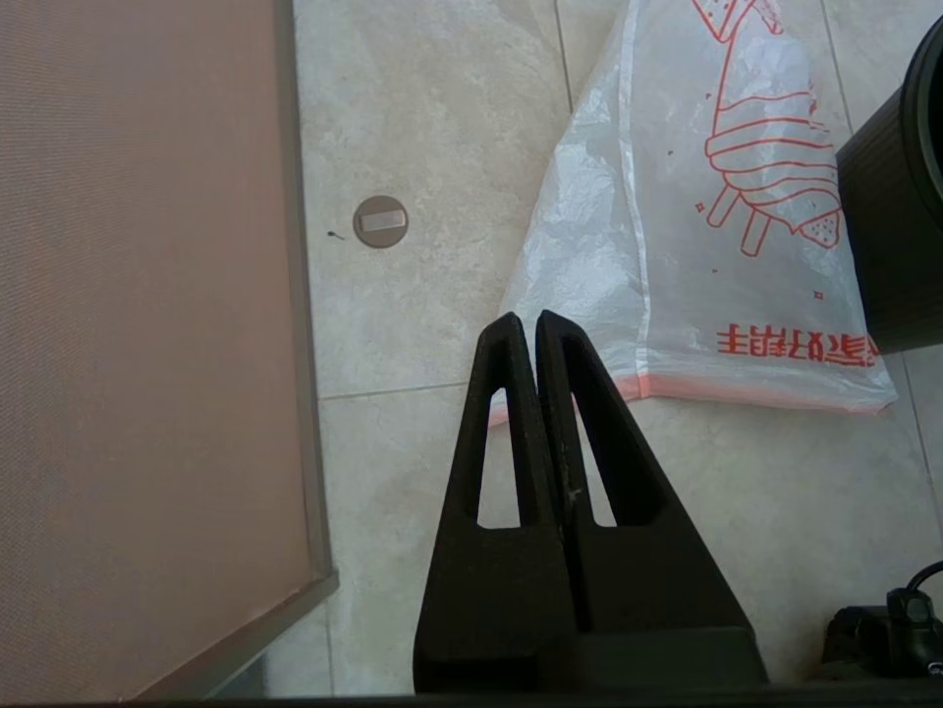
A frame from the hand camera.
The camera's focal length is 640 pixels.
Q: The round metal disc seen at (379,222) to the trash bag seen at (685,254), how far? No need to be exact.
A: Approx. 0.32 meters
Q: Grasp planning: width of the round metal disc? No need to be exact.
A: Approx. 0.06 meters
